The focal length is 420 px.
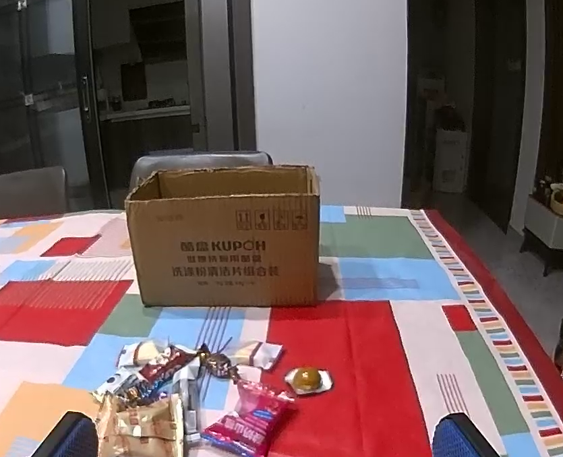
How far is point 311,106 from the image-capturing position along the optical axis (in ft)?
5.140

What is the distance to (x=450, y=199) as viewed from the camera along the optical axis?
3481 millimetres

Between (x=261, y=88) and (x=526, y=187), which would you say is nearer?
(x=261, y=88)

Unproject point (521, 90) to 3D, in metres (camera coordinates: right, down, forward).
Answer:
(1.655, -1.018, 2.447)

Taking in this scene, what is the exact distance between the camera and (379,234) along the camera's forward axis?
2.482 ft

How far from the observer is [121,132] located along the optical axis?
3538 millimetres

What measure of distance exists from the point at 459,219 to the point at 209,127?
2.057m

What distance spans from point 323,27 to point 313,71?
7.14 inches

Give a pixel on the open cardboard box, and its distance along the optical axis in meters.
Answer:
[226,238], 0.485 meters

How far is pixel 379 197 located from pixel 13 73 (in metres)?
1.818

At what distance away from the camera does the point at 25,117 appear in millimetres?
1719

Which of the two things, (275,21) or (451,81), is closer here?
(275,21)

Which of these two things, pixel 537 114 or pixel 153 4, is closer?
pixel 537 114

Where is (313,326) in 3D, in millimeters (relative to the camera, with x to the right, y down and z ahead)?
(39, 116, 483)

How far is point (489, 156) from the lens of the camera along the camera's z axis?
3.094 m

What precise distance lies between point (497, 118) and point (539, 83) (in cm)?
72.0

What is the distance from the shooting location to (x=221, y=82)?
5.539 feet

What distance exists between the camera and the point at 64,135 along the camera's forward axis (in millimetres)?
1761
